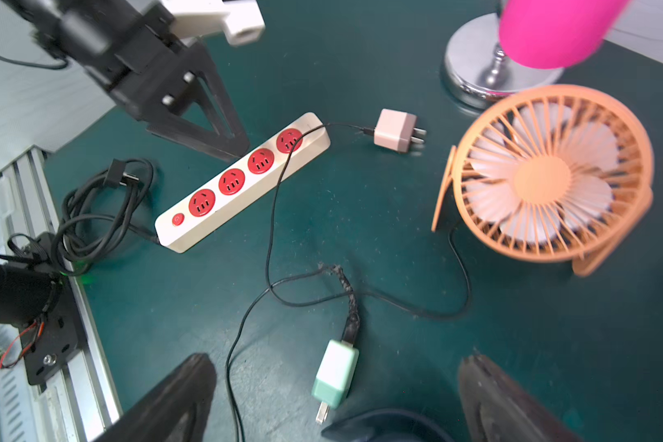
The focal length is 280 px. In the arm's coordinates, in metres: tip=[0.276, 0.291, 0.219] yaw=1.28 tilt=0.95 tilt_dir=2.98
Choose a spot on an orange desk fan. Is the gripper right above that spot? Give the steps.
Orange desk fan: at (550, 166)
Going straight down, the gripper lands at: (368, 369)
Offset right in the image ~ 0.161 m
Offset up in the image ~ 0.138 m
Image right, in the arm's axes = (cos(yaw), sin(yaw)) = (cos(1.28), sin(1.28)) = (0.287, 0.958)
Image up, in the arm's axes = (-sin(yaw), cos(yaw)) = (-0.958, 0.287)
Move = offset right * image right + offset up * image up = 0.161 * (0.287, 0.958) + 0.138 * (-0.958, 0.287) = (-0.086, 0.194) m
Target = tip + move = (0.276, 0.291) + (-0.086, 0.194) = (0.190, 0.485) m
Distance to move = sqrt((-0.086)**2 + 0.194**2) = 0.212 m
Lined up (within 0.02 m)? 0.212 >= 0.02, so no
